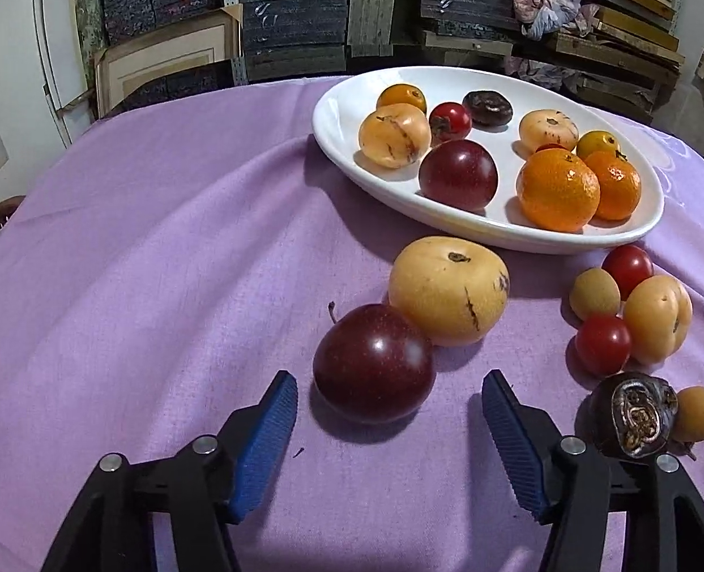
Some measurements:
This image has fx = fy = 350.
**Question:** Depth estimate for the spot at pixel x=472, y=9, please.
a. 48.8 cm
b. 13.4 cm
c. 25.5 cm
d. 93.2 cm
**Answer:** d

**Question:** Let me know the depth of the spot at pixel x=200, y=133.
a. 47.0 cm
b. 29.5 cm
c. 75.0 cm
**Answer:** b

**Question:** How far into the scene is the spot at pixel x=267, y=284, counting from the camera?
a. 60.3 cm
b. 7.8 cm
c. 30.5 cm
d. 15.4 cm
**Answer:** d

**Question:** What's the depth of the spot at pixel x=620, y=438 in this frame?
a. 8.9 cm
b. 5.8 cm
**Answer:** a

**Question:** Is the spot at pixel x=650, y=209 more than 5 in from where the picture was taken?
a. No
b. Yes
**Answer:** b

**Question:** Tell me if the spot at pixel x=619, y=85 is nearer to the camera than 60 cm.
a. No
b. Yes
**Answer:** a

